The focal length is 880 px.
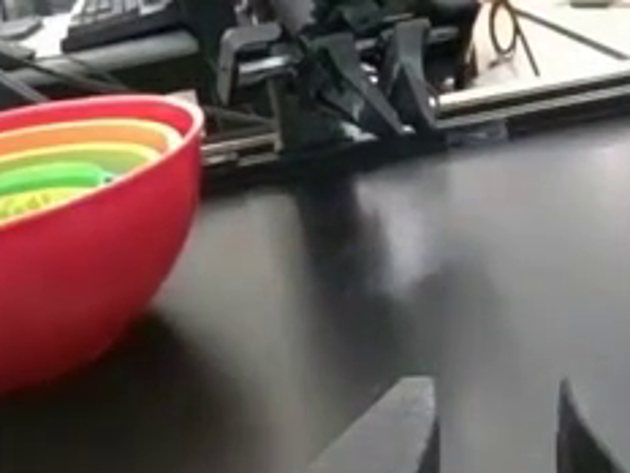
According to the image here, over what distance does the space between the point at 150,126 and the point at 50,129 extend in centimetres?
8.5

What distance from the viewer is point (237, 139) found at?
2.693 ft

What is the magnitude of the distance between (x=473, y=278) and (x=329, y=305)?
8.8 cm

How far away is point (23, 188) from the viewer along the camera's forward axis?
0.621 meters

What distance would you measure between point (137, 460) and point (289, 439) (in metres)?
0.072

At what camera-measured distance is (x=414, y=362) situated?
1.467 feet

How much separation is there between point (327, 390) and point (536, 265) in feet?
0.539

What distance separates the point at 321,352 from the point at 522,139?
1.197 ft

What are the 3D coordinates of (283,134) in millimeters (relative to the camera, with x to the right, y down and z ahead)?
(-24, -85, 752)

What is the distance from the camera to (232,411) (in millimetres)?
439

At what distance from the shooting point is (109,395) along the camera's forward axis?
1.562 feet

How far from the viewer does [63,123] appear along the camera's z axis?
637 millimetres

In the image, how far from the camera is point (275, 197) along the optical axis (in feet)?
2.396

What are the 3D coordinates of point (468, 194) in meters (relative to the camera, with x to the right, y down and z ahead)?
(0.117, -0.032, 0.661)

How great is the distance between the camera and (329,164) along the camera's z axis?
2.505ft

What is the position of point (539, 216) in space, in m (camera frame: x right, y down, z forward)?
(0.155, -0.014, 0.597)

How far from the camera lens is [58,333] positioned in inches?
17.96
